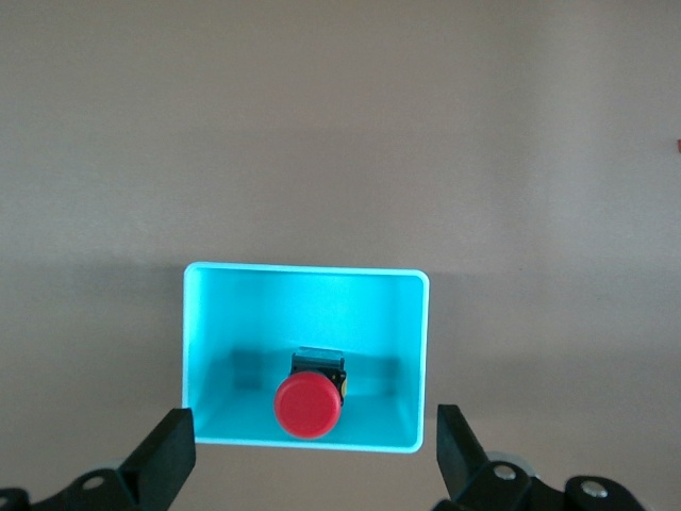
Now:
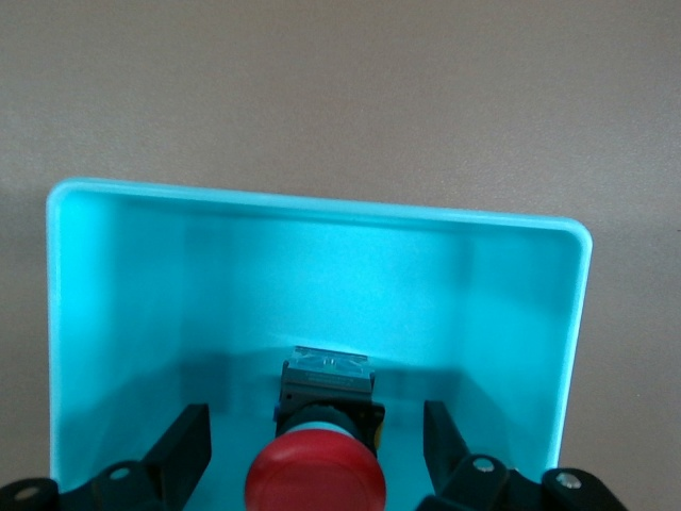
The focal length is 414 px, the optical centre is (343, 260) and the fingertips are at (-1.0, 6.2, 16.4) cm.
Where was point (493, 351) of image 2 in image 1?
[406, 343]
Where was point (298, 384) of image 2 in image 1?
[300, 362]
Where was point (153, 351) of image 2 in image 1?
[221, 349]
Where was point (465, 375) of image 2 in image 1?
[400, 360]
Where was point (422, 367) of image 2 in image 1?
[375, 357]
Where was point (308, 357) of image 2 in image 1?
[306, 351]
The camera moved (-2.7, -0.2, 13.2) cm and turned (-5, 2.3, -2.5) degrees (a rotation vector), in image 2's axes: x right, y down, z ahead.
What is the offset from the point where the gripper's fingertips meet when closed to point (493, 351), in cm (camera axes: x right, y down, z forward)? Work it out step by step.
Same point in image 1: (406, 343)
Lens distortion: small
Corrected for the turn = (406, 343) rotated by (5, -2.3, 2.5) degrees = (386, 308)
Disparity in x = 386 − 493 = -107 px
Pixels from centre = 386 − 343 = 43 px
Depth = (focal length × move right − pixels from centre × move ahead) ÷ disparity = (414 × (-2.7) − 43 × 13.2) ÷ (-107) = (-1117.8 − 567.6) ÷ (-107) = -1685.4 ÷ (-107) = 15.8 cm
Right of the camera = (x − centre x) × depth ÷ focal length = (493 − 343) × 15.8 ÷ 414 = 5.7 cm
Down from the camera = (y − centre y) × depth ÷ focal length = (351 − 260) × 15.8 ÷ 414 = 3.5 cm
Offset = (right, down, depth) − fingertips = (5.7, 3.5, 15.8) − (-1.0, 6.2, 16.4) = (6.7, -2.7, -0.6) cm
Between the fingers? no
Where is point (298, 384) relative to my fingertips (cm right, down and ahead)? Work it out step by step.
Same point in image 1: (300, 362)
Lens distortion: small
Corrected for the turn = (300, 362) rotated by (5, -2.3, 2.5) degrees = (280, 323)
Disparity in y = 323 − 384 = -61 px
Pixels from centre = 323 − 260 = 63 px
Depth = (focal length × move down − pixels from centre × move ahead) ÷ disparity = (414 × (-0.2) − 63 × 13.2) ÷ (-61) = (-82.8 − 831.6) ÷ (-61) = -914.4 ÷ (-61) = 15.0 cm
Right of the camera = (x − centre x) × depth ÷ focal length = (298 − 343) × 15.0 ÷ 414 = -1.6 cm
Down from the camera = (y − centre y) × depth ÷ focal length = (384 − 260) × 15.0 ÷ 414 = 4.5 cm
Offset = (right, down, depth) − fingertips = (-1.6, 4.5, 15.0) − (-1.0, 6.2, 16.4) = (-0.6, -1.7, -1.4) cm
Between the fingers? no
